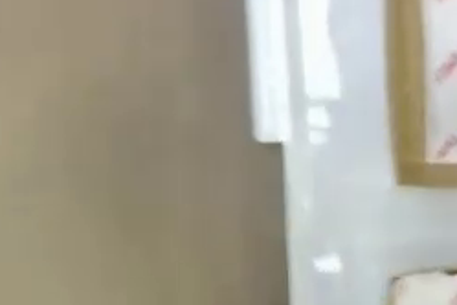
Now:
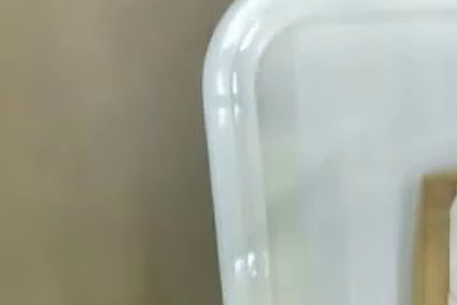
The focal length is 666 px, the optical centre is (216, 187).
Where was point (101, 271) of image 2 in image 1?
[163, 29]
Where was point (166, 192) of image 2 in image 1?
out of view
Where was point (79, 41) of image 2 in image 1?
out of view
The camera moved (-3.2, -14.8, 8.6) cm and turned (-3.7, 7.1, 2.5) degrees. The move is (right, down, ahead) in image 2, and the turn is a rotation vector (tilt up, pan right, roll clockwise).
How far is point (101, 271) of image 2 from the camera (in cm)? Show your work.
In image 1: (163, 29)
Lens distortion: small
With the camera's turn undone = (163, 29) rotated by (3.7, -7.1, -2.5) degrees = (69, -16)
Parallax in y = -16 − 271 = -287 px
Pixels from centre = -16 − 187 = -203 px
Depth = (focal length × move down − pixels from centre × move ahead) ÷ parallax = (666 × (-14.8) − (-203) × 8.6) ÷ (-287) = (-9856.8 − (-1745.8)) ÷ (-287) = -8111 ÷ (-287) = 28.3 cm
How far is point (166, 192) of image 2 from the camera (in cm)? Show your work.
In image 1: out of view, so can't triangulate
Estimated depth ≈ 27.1 cm
